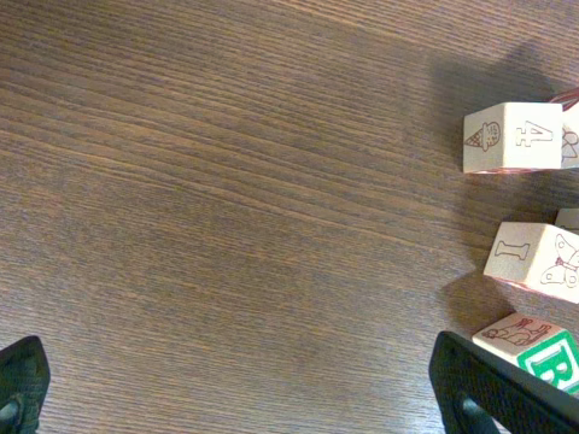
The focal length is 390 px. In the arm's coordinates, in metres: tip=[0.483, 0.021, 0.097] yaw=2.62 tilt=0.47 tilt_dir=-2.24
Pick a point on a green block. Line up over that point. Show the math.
Green block: pixel (550, 361)
Going straight down, the gripper lands at: (224, 286)
Error right in the picture: about 0.152 m
Error up in the picture: about -0.032 m
Picture right, in the arm's axes = (cos(yaw), sin(yaw)) = (cos(2.62), sin(2.62)) = (-0.867, 0.498)
Picture up, in the arm's axes = (-sin(yaw), cos(yaw)) = (-0.498, -0.867)
Move = error right * picture right + error up * picture up = 0.152 * (-0.867, 0.498) + (-0.032) * (-0.498, -0.867) = (-0.116, 0.103) m
Goal = tip + move = (0.483, 0.021) + (-0.116, 0.103) = (0.367, 0.124) m
Distance to move = sqrt((-0.116)^2 + 0.103^2) = 0.155 m
Lined up already (within 0.02 m)? 0.155 >= 0.02, so no
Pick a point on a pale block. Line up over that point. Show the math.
Pale block: pixel (513, 132)
Going straight down, the gripper lands at: (224, 286)
Error right in the picture: about 0.131 m
Error up in the picture: about 0.075 m
Picture right, in the arm's axes = (cos(yaw), sin(yaw)) = (cos(2.62), sin(2.62)) = (-0.867, 0.498)
Picture up, in the arm's axes = (-sin(yaw), cos(yaw)) = (-0.498, -0.867)
Move = error right * picture right + error up * picture up = 0.131 * (-0.867, 0.498) + 0.075 * (-0.498, -0.867) = (-0.151, 0.000) m
Goal = tip + move = (0.483, 0.021) + (-0.151, 0.000) = (0.332, 0.021) m
Distance to move = sqrt((-0.151)^2 + 0.000^2) = 0.151 m
Lined up already (within 0.02 m)? 0.151 >= 0.02, so no
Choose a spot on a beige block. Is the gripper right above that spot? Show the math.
Beige block: pixel (539, 259)
Going straight down, the gripper lands at: (224, 286)
Error right in the picture: about 0.145 m
Error up in the picture: about 0.016 m
Picture right, in the arm's axes = (cos(yaw), sin(yaw)) = (cos(2.62), sin(2.62)) = (-0.867, 0.498)
Picture up, in the arm's axes = (-sin(yaw), cos(yaw)) = (-0.498, -0.867)
Move = error right * picture right + error up * picture up = 0.145 * (-0.867, 0.498) + 0.016 * (-0.498, -0.867) = (-0.134, 0.058) m
Goal = tip + move = (0.483, 0.021) + (-0.134, 0.058) = (0.349, 0.079) m
Distance to move = sqrt((-0.134)^2 + 0.058^2) = 0.146 m
Lined up (within 0.02 m)? 0.146 >= 0.02, so no
